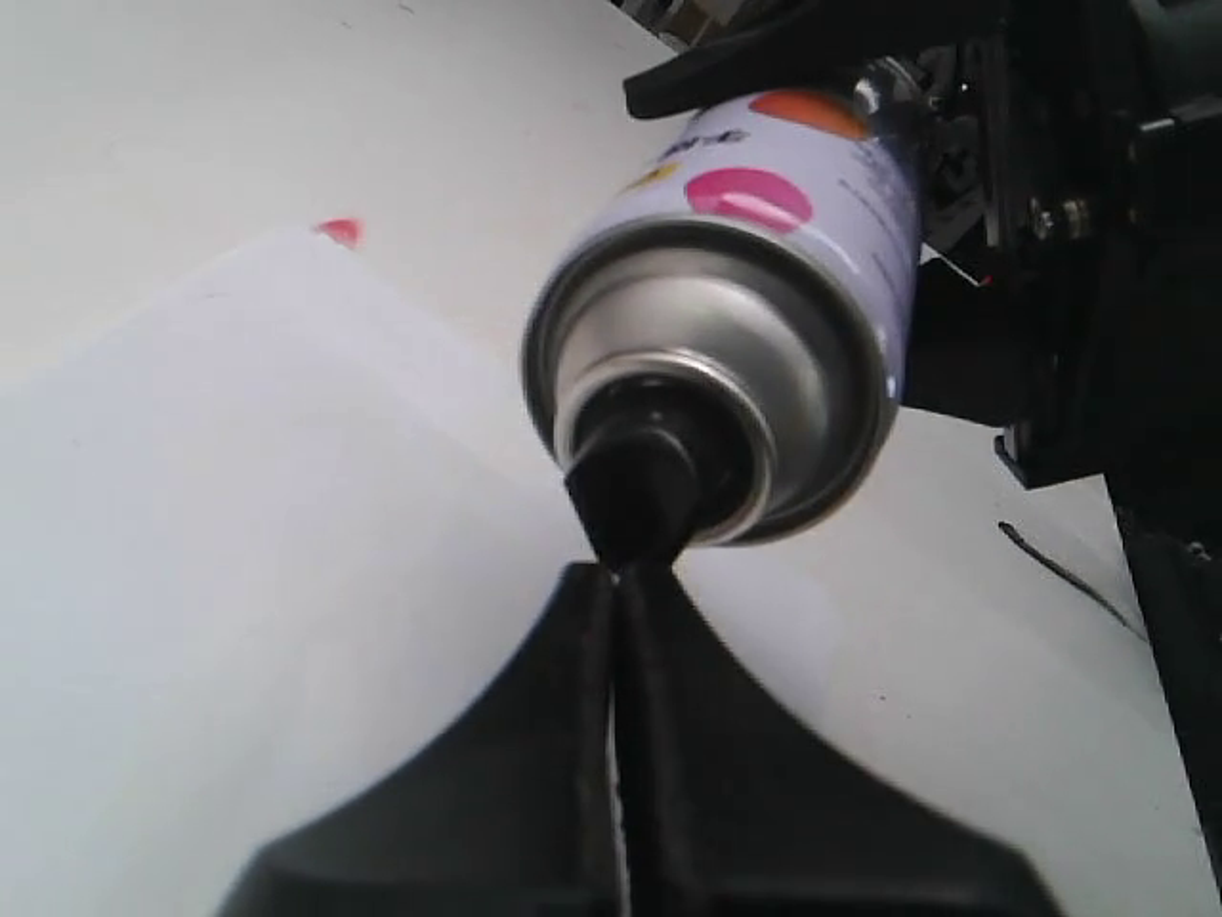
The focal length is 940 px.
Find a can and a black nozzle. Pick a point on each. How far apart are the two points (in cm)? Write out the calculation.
Can: pixel (749, 272), depth ≈ 13.8 cm
Black nozzle: pixel (659, 472), depth ≈ 12.7 cm
Difference across the image ≈ 3.2 cm
Depth difference = 13.8 − 12.7 = 1.1 cm
Total distance = √(difference across the image² + depth difference²) = √(3.2² + 1.1²) = 3.4 cm
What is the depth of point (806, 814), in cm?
6.3
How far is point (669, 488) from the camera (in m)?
0.13
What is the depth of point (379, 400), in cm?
28.2
